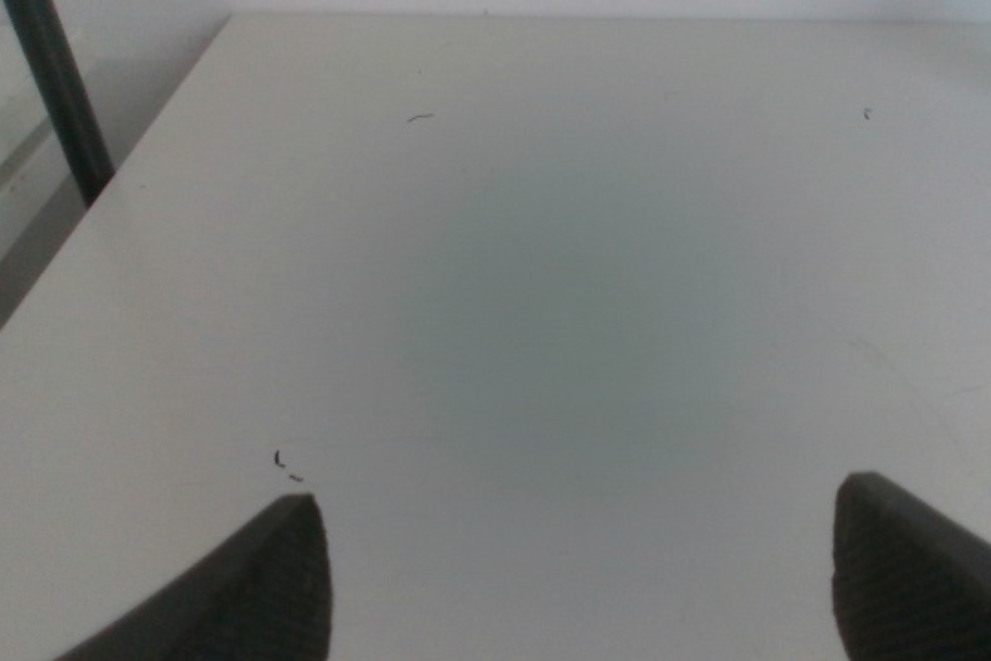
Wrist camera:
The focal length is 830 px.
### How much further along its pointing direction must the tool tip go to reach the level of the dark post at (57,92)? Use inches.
It's 11.9 in.

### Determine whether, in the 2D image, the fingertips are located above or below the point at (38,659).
The fingertips appear above the point at (38,659) in the 2D image.

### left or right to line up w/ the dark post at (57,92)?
Left for the dark post at (57,92).

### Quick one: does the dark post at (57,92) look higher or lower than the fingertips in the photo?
The dark post at (57,92) is higher in the photo.

